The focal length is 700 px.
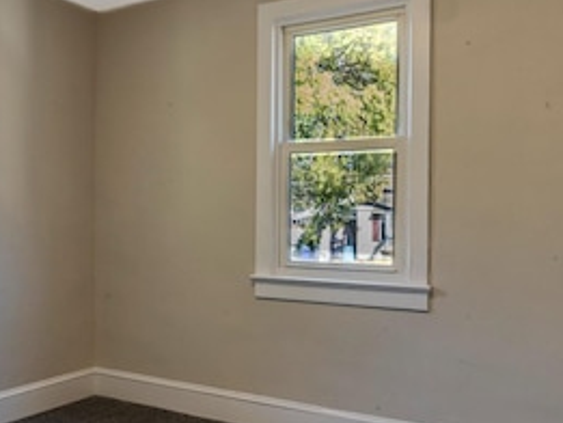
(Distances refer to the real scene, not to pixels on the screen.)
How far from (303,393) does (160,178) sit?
4.91ft

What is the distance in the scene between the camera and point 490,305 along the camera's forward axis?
3.42 meters

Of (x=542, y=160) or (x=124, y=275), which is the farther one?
(x=124, y=275)

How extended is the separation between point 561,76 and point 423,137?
0.59 metres

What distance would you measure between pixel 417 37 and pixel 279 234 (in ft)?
3.87

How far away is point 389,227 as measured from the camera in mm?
3666

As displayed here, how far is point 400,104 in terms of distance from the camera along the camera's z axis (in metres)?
3.66

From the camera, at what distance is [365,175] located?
372 cm

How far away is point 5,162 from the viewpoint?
370 centimetres

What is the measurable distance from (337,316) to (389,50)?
1352mm

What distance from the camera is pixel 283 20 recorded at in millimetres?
3872

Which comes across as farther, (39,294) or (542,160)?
(39,294)

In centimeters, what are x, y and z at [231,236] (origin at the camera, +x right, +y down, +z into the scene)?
(-30, 14, 399)

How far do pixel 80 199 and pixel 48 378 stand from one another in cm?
114

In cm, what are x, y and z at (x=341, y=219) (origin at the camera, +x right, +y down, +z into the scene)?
(29, 5, 377)

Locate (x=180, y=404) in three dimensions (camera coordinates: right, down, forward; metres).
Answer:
(-0.61, 1.16, 4.09)

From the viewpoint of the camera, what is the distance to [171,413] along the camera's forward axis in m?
4.06

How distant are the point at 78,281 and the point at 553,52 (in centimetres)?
280

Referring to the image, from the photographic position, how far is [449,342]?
3483mm

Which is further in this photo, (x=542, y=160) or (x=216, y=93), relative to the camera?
(x=216, y=93)

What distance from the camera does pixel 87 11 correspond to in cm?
432
